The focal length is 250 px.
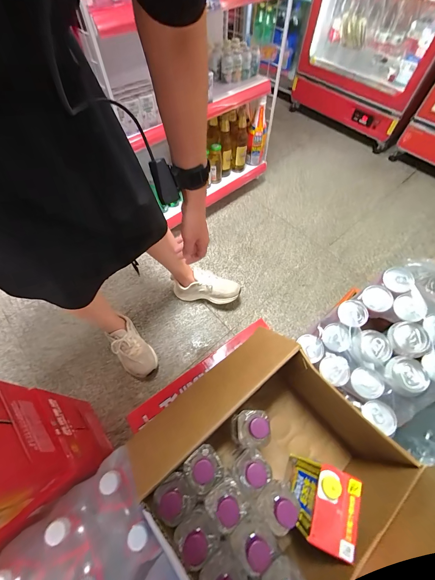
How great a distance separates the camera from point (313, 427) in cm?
55.6

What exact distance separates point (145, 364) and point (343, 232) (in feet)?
3.533

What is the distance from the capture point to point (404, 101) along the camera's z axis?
1248mm

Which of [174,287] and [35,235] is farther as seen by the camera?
[174,287]

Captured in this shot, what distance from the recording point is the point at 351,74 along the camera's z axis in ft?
4.415

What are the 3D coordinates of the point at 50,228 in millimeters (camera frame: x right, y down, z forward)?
(-300, -110, 443)

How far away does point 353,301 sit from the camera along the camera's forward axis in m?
0.492

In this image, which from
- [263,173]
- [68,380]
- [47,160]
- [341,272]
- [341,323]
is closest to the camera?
[47,160]

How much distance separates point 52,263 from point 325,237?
109.7cm

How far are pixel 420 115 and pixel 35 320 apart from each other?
2021 mm

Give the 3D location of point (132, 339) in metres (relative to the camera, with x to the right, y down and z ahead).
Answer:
(-0.281, 0.161, 0.813)

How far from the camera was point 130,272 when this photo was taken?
3.399ft

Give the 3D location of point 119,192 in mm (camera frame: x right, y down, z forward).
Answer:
(-207, -205, 521)

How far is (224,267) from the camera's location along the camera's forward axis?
1.061 m

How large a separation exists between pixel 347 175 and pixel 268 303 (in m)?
1.023

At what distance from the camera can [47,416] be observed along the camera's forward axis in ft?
1.758

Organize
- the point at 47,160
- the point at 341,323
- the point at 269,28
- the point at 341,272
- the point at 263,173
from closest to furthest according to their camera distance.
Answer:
the point at 47,160 → the point at 341,323 → the point at 341,272 → the point at 263,173 → the point at 269,28

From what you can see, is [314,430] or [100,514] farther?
[314,430]

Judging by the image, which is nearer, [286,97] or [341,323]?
[341,323]

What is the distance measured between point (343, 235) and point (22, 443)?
133.7cm

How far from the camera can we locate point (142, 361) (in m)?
0.800

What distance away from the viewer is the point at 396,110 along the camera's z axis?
4.261 feet

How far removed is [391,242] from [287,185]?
0.611 m
